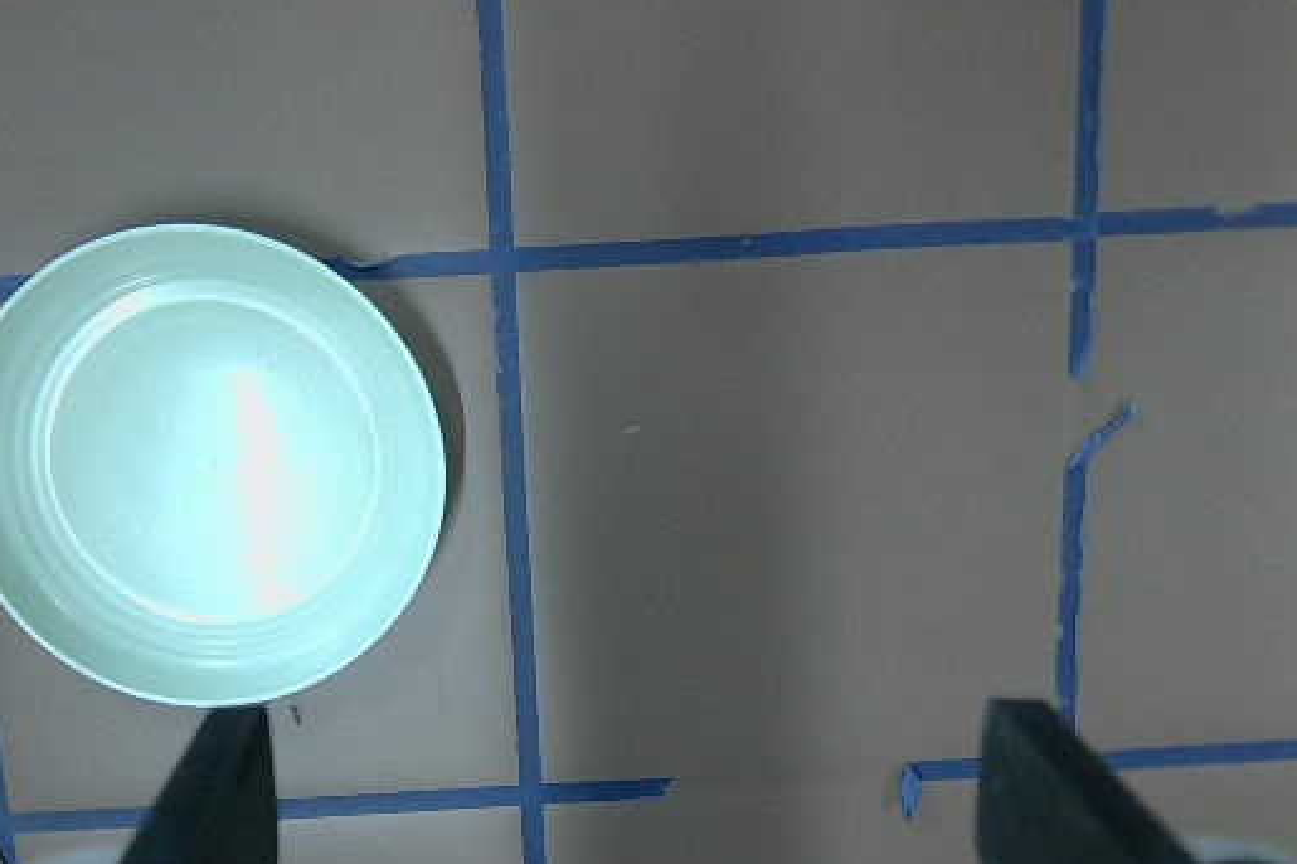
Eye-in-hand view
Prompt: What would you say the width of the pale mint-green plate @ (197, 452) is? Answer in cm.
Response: 19.9

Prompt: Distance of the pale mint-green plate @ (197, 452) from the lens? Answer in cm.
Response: 48.9

